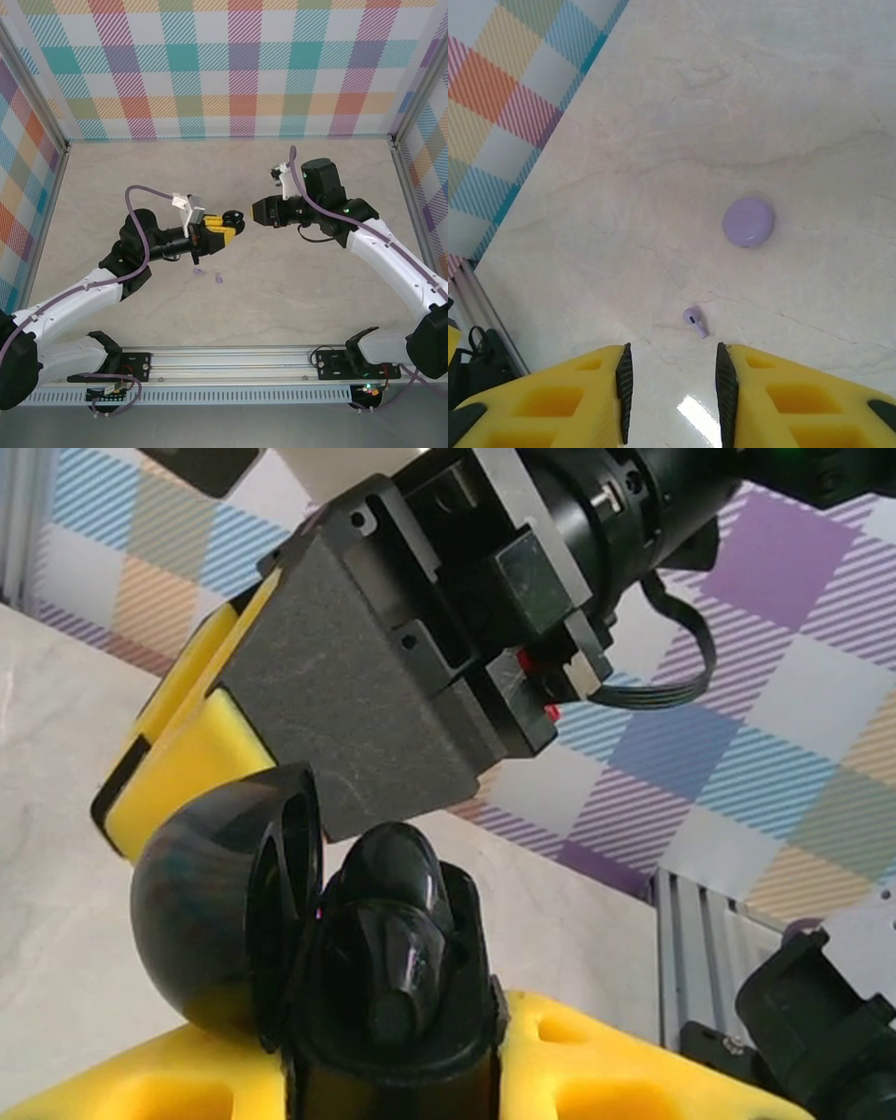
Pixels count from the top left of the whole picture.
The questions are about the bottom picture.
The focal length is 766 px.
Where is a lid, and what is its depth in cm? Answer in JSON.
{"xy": [216, 917], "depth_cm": 6.8}
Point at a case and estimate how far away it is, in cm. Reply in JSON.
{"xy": [386, 1033], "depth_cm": 6.8}
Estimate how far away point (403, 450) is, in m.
0.170
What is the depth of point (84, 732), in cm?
61.7
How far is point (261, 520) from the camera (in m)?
0.732
